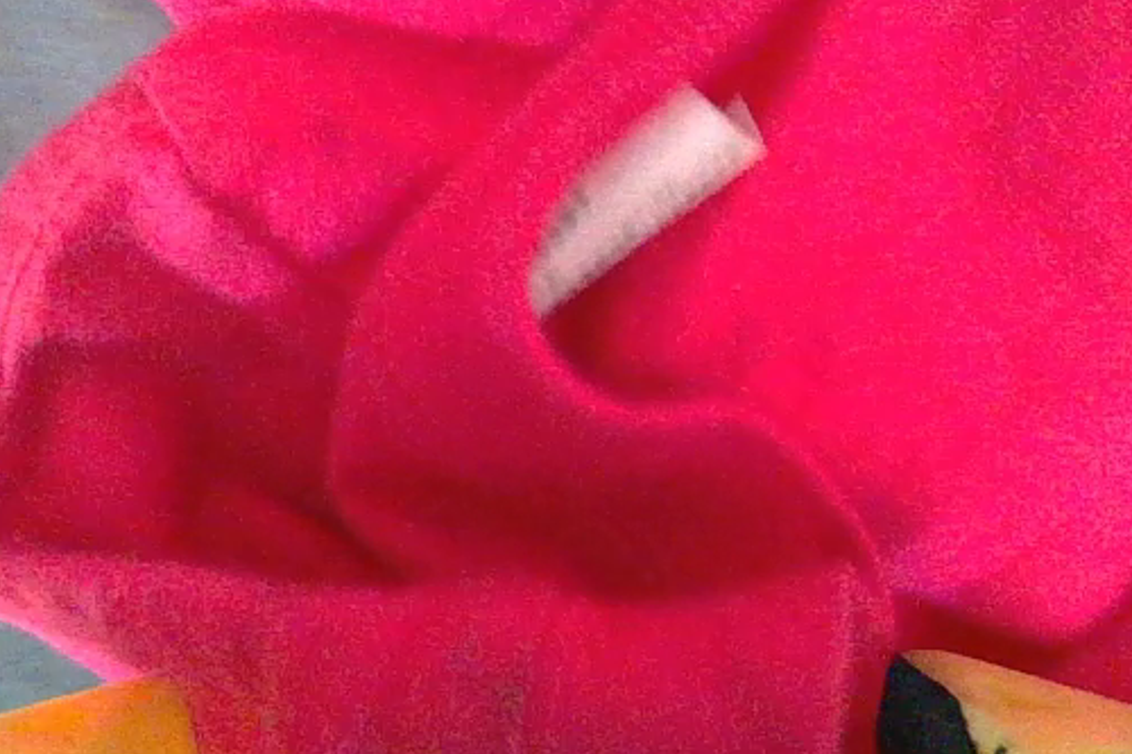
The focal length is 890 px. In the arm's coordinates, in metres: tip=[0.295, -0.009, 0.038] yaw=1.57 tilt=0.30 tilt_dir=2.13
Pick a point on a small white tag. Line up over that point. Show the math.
Small white tag: at (635, 200)
Spot straight below the gripper: (532, 700)
Offset right in the image ≈ 0.016 m
Offset up in the image ≈ 0.050 m
Image right, in the arm's axes = (cos(yaw), sin(yaw)) = (cos(1.57), sin(1.57)) = (0.001, 1.000)
Image up, in the arm's axes = (-sin(yaw), cos(yaw)) = (-1.000, 0.001)
Move = offset right * image right + offset up * image up = 0.016 * (0.001, 1.000) + 0.050 * (-1.000, 0.001) = (-0.050, 0.016) m
Target = tip + move = (0.295, -0.009) + (-0.050, 0.016) = (0.245, 0.007) m
Distance to move = sqrt((-0.050)^2 + 0.016^2) = 0.052 m
Lined up before the move (within 0.02 m)? 0.052 >= 0.02, so no
